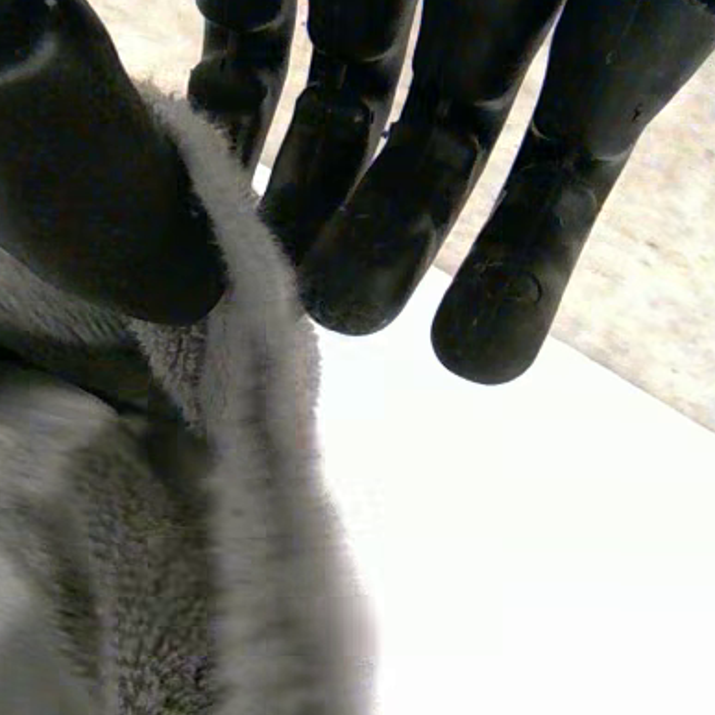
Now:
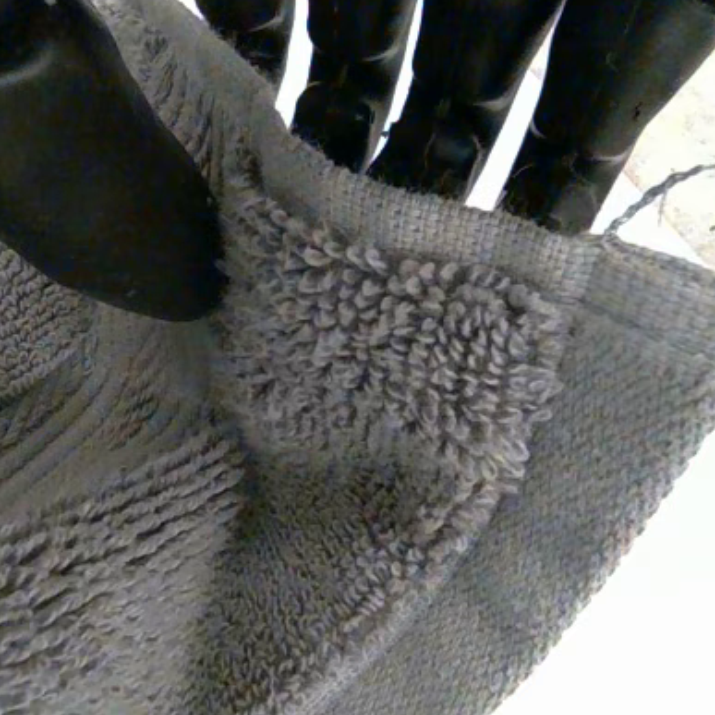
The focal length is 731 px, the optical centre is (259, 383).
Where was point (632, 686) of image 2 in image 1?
out of view
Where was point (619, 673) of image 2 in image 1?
out of view
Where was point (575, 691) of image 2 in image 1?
out of view
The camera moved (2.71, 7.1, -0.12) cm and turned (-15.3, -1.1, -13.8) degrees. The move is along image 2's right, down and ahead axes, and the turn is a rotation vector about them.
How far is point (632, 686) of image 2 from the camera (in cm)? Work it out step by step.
In image 1: out of view, so can't triangulate
Depth: about 29.1 cm
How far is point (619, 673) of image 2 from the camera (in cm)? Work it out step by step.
In image 1: out of view, so can't triangulate
Depth: about 29.1 cm
